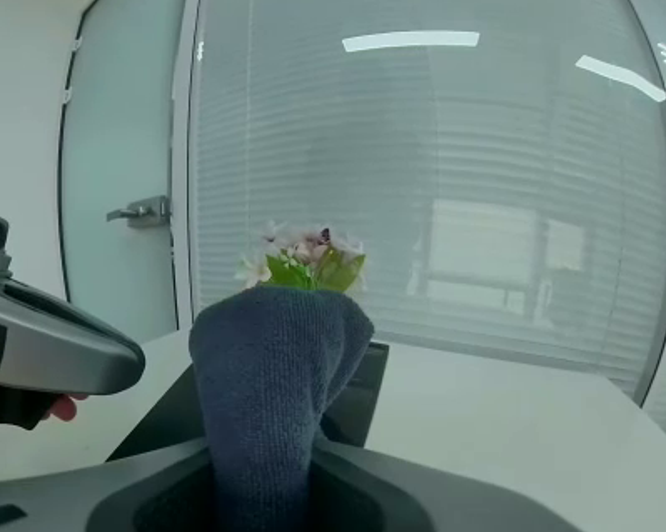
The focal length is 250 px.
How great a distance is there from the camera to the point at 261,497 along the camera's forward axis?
5.4 cm

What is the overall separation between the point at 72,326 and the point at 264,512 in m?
0.111

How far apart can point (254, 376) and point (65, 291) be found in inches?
56.62

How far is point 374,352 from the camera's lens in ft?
0.499

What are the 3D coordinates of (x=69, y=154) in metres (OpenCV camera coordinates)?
(-1.110, -0.576, 0.711)

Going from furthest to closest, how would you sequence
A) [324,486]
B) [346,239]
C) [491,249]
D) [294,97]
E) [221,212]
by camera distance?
[221,212] > [294,97] > [491,249] > [346,239] > [324,486]

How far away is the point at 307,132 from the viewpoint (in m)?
0.478

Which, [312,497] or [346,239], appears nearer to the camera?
[312,497]

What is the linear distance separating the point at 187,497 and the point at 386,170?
0.488 m

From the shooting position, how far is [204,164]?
21.23 inches

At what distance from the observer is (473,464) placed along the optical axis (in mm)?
182

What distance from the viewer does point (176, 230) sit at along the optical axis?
549mm

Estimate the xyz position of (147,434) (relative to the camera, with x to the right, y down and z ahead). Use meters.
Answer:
(-0.101, 0.095, 0.097)

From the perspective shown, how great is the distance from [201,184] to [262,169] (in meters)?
0.172

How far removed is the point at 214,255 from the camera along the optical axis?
0.553 m

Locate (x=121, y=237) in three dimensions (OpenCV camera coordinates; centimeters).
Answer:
(-66.1, -11.8, 62.7)

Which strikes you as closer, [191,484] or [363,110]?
[191,484]

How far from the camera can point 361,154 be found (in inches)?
18.09

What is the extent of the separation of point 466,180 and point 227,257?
0.493m

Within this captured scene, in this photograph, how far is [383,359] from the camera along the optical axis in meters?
0.150

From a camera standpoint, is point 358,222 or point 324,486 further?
point 358,222

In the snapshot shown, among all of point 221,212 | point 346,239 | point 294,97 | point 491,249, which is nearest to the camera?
point 346,239

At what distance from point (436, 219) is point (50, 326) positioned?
1.592 ft
